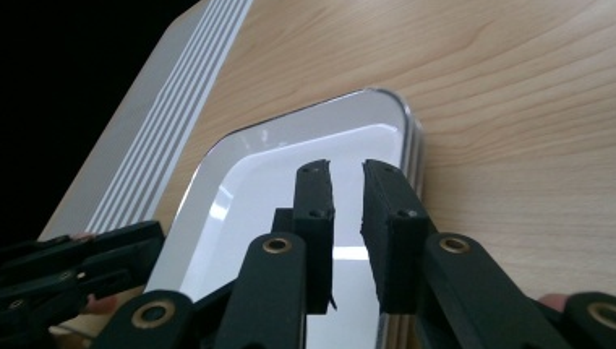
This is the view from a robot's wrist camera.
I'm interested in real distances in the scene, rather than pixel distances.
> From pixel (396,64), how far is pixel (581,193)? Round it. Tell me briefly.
That's roughly 12 cm.
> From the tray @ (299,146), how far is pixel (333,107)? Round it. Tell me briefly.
That's roughly 4 cm.
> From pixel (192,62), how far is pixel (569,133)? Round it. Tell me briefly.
That's roughly 46 cm.
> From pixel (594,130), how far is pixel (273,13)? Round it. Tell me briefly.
That's roughly 33 cm.
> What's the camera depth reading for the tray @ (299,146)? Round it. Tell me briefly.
Its depth is about 21 cm.
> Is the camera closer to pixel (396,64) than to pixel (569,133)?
no
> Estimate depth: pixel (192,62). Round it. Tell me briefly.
I'd estimate 48 cm.
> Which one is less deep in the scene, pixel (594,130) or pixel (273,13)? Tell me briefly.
That's pixel (594,130).
